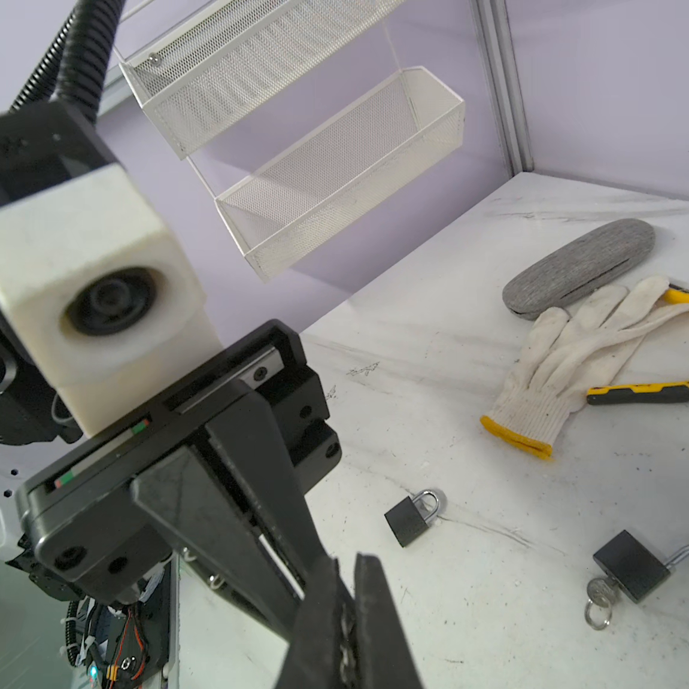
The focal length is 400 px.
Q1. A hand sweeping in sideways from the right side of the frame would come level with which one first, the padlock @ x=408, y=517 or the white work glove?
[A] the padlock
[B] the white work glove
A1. [B] the white work glove

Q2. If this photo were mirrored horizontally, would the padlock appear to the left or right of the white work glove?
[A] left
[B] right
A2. [B] right

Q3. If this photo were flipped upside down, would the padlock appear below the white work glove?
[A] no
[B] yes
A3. [A] no

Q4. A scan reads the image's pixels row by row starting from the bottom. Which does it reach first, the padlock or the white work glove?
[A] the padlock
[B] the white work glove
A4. [A] the padlock

